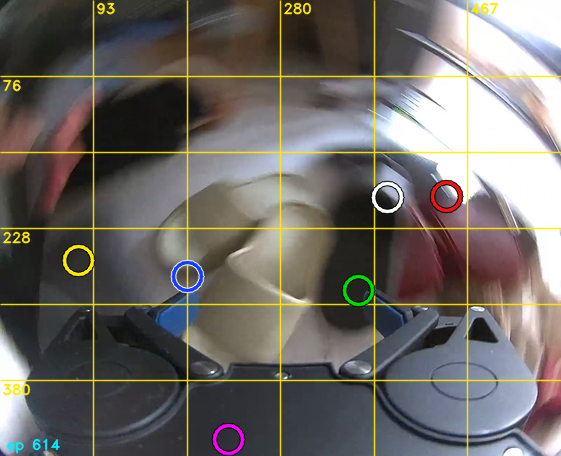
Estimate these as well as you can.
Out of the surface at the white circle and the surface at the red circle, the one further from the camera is the surface at the red circle.
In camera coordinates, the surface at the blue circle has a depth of 0.307 metres.
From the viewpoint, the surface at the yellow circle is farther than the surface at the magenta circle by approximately 0.220 metres.
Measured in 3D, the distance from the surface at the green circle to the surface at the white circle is 0.124 metres.
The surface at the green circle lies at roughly 0.305 metres from the camera.
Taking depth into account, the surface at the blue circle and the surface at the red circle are 0.433 metres apart.
